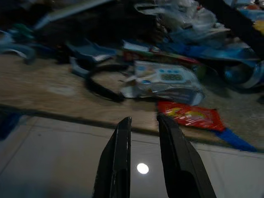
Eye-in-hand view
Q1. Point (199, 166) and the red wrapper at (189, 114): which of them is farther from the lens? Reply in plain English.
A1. In this photo, of point (199, 166) and the red wrapper at (189, 114), the more distant one is the red wrapper at (189, 114).

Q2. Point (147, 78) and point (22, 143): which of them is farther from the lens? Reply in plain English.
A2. In this photo, of point (147, 78) and point (22, 143), the more distant one is point (22, 143).

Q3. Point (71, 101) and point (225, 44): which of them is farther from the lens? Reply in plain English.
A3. In this photo, of point (71, 101) and point (225, 44), the more distant one is point (225, 44).

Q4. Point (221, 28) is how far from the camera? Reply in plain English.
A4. The camera is separated from point (221, 28) by 25.9 cm.

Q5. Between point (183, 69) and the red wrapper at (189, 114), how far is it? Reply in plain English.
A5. The Euclidean distance from the red wrapper at (189, 114) to point (183, 69) measures 8.4 cm.

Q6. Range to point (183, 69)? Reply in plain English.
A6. The z-distance from the camera to point (183, 69) is 24.8 cm.

